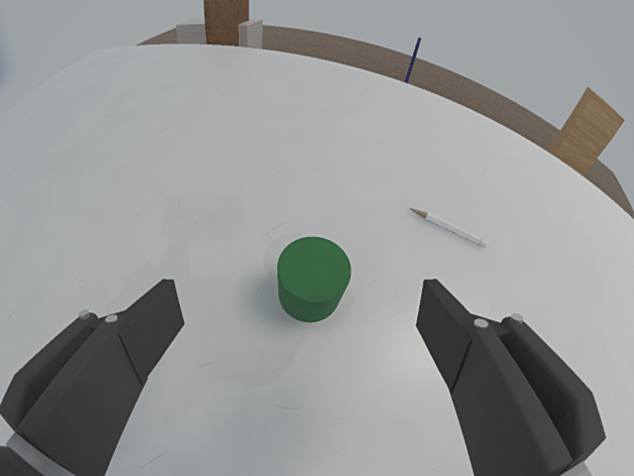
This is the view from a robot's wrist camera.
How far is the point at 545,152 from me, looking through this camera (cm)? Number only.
42.9
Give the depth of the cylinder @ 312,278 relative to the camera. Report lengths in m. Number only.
0.171
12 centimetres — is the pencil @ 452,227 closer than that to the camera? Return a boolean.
false
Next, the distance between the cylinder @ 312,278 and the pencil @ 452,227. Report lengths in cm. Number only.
16.9
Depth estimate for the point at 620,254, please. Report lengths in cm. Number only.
29.6
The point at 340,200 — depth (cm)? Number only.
27.0
